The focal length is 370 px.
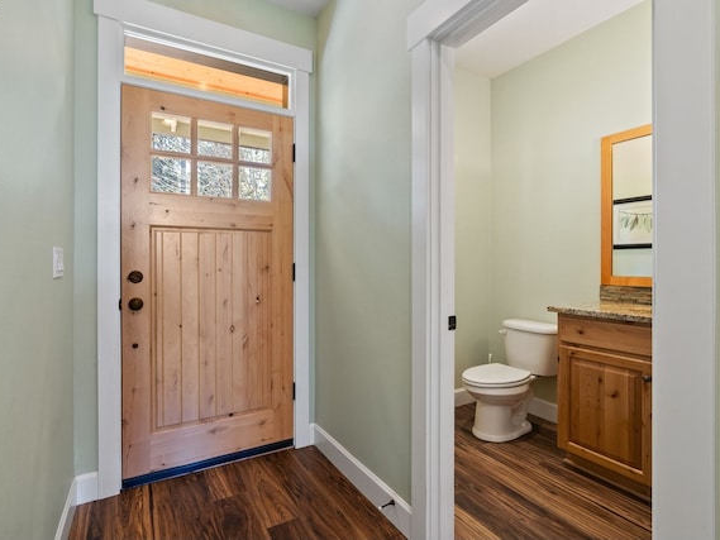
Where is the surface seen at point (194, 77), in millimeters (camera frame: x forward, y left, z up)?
(2105, 970, 1122)

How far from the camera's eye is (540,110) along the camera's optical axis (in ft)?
9.35

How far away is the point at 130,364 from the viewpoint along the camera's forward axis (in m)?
1.88

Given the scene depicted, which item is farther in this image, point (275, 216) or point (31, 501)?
point (275, 216)

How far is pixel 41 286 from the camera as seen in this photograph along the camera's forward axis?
1158 millimetres

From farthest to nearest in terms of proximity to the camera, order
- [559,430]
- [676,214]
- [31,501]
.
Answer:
[559,430] → [31,501] → [676,214]

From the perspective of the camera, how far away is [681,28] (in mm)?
820

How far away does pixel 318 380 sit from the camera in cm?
237

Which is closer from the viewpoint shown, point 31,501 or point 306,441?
point 31,501

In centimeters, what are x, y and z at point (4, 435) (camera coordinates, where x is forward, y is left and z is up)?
(83, 84, -39)

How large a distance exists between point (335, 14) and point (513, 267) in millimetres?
2217

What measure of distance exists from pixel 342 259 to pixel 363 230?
0.27m

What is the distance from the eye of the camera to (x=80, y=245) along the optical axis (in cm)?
176

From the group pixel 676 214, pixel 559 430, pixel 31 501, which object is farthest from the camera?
pixel 559 430

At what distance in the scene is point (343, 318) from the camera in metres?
2.09

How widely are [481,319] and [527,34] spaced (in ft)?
7.01

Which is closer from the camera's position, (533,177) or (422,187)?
(422,187)

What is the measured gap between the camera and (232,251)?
2141 mm

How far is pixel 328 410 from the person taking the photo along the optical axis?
225cm

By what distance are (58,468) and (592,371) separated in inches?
98.9

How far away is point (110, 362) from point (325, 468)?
129 cm

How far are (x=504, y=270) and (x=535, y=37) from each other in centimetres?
170

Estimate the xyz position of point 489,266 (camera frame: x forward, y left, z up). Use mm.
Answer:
(3222, -1112, 33)
